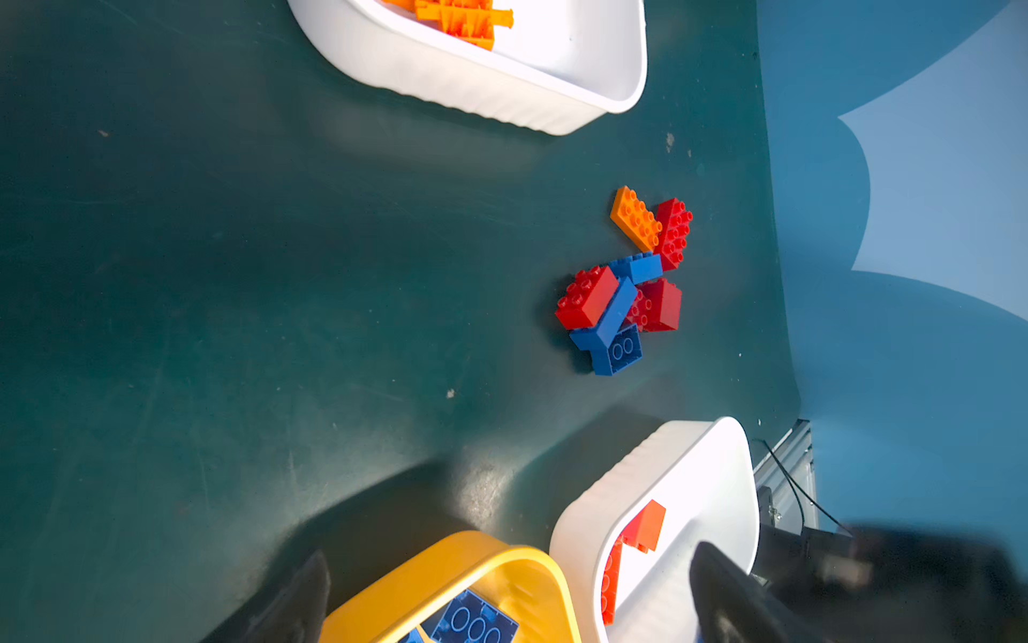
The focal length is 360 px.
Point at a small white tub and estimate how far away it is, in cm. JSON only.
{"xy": [594, 50], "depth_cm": 29.2}
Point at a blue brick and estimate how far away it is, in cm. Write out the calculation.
Position in the image: (594, 338)
Endpoints: (580, 349), (636, 289)
Size in pixels = sqrt((636 - 580)**2 + (349 - 289)**2) = 82 px
Actual size ~ 7.0 cm
Distance from the camera = focal length * actual size / size in pixels = 360 * 7.0 / 82 = 30.7 cm
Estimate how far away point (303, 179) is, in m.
0.196
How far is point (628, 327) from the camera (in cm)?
32.4
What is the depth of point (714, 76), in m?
0.464
